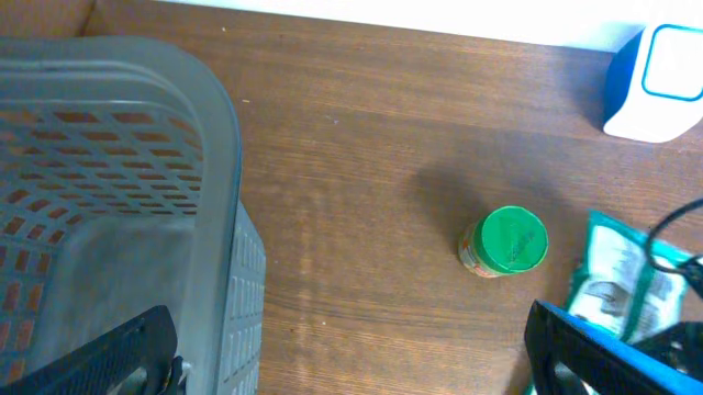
The side of the gripper that the grey basket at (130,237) is on is the left.
Along the tool axis, the grey basket sits beyond the tool tip by 11.0 in.
